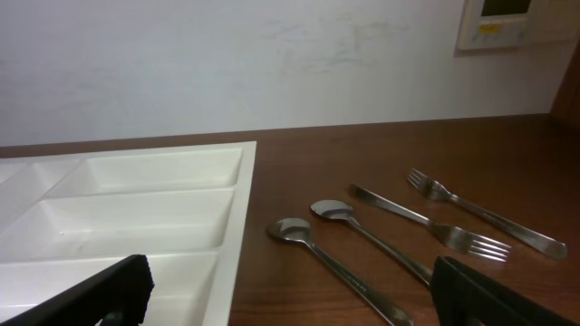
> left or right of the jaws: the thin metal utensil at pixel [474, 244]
right
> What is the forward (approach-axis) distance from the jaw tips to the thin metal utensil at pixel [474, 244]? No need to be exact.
18 centimetres
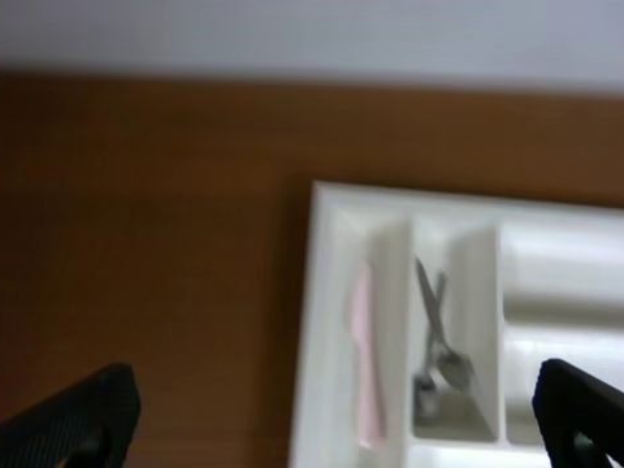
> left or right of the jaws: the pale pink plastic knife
right
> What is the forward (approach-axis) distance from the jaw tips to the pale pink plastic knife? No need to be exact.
20 centimetres
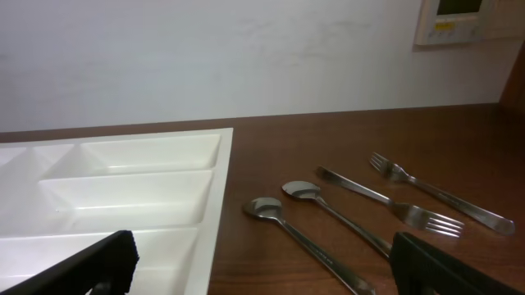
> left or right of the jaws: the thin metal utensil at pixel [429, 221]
right
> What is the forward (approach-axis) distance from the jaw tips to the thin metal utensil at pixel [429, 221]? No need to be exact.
18 centimetres
